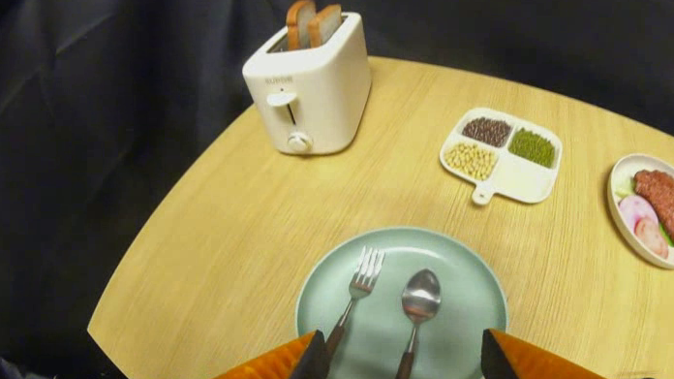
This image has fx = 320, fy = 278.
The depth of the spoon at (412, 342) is 27.3 cm.
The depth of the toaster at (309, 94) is 37.1 cm.
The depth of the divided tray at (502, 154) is 39.8 cm.
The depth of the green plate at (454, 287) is 29.9 cm.
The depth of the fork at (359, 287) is 32.1 cm.
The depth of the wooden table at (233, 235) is 41.3 cm.
